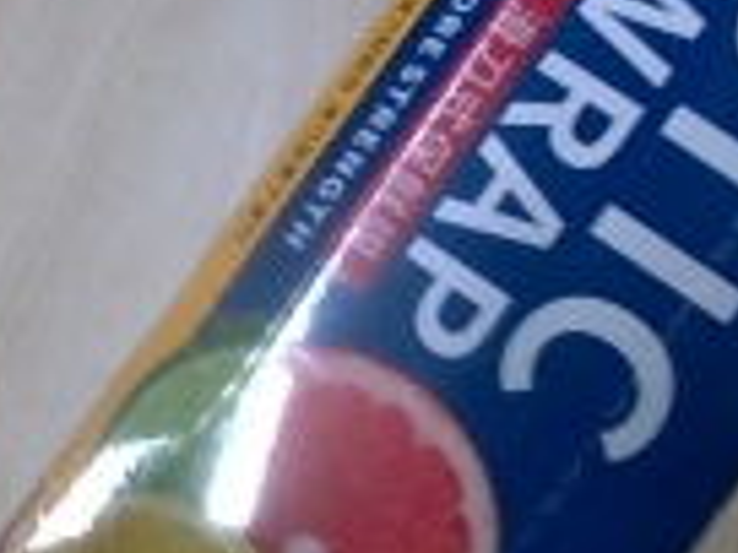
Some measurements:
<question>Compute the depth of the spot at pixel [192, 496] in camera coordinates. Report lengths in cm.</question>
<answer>Somewhere near 10.2 cm.</answer>
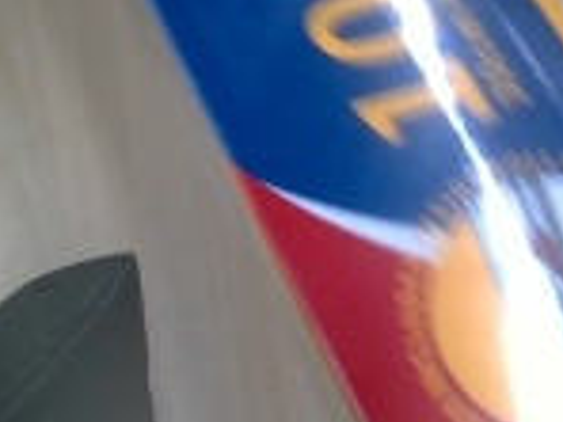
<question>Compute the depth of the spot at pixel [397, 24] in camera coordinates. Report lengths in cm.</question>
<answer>Somewhere near 13.1 cm.</answer>
